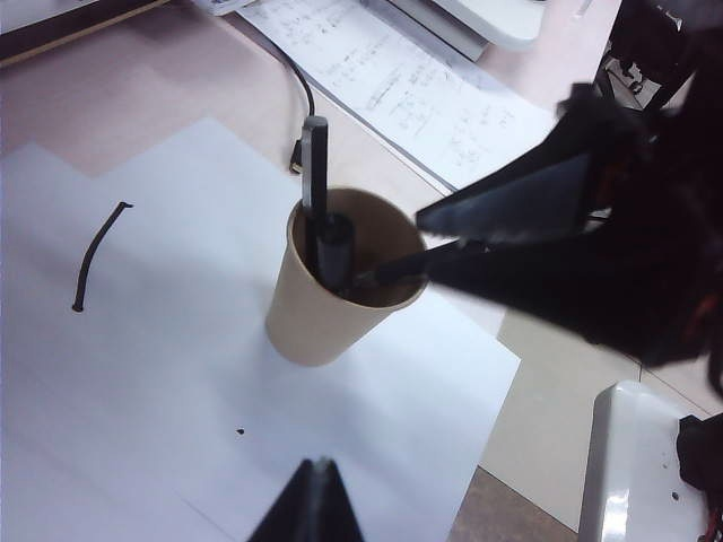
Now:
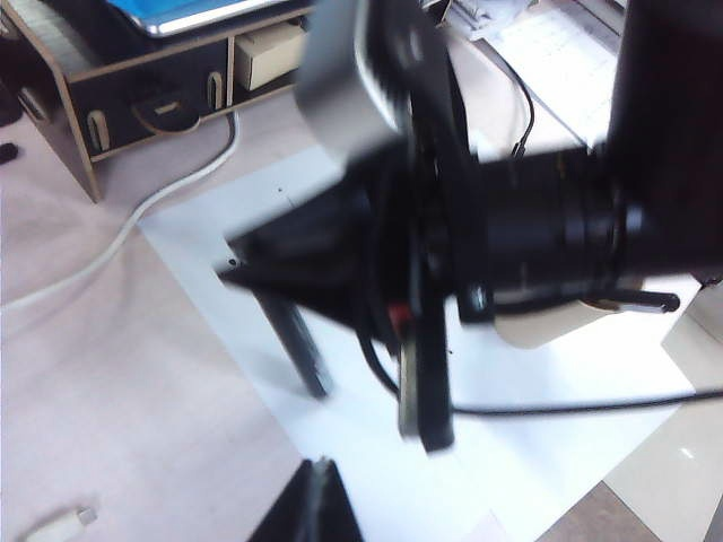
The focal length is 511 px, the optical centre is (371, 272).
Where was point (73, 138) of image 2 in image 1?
out of view
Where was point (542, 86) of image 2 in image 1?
[322, 67]
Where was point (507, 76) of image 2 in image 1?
[276, 58]
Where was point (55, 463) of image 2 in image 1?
out of view
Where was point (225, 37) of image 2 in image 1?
out of view
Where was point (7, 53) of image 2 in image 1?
out of view
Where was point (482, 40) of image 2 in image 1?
[236, 14]
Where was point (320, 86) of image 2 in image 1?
moved
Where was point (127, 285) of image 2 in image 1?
out of view
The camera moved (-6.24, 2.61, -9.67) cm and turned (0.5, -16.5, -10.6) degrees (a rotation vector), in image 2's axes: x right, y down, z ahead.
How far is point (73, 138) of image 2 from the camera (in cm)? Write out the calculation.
Match in image 1: out of view, so can't triangulate
Depth by eye ≈ 30.4 cm
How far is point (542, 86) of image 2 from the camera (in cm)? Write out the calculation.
Match in image 1: (322, 67)
Lens distortion: small
With the camera's turn undone = (322, 67) rotated by (-0.5, 16.5, 10.6) degrees = (509, 75)
Disparity in x = 509 - 542 = -33 px
Pixels from centre = 509 - 371 = 138 px
Depth = (focal length · move right - pixels from centre · move ahead) / disparity = (511 · (-6.24) - 138 · (-9.67)) / (-33) = (-3188.64 - (-1334.46)) / (-33) = -1854.18 / (-33) = 56.2 cm
